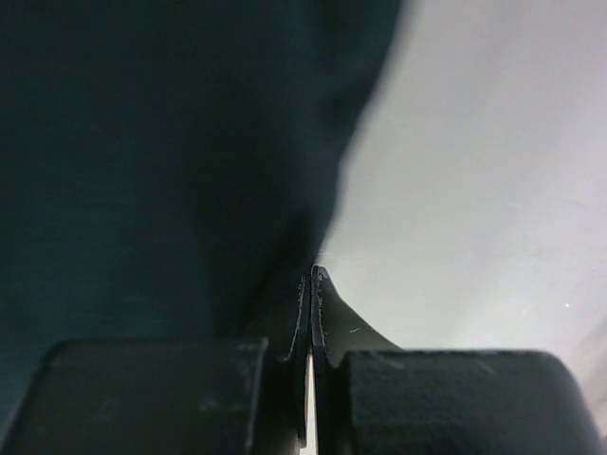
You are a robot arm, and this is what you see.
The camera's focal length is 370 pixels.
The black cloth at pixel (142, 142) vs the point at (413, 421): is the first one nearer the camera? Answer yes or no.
No
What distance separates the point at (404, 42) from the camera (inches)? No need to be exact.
4 in
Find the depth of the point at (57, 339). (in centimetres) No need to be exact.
13 cm
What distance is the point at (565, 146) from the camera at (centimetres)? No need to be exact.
16 cm
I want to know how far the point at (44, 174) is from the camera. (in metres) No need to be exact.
0.10 m
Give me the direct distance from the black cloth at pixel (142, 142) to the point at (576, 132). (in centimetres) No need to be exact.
17 cm
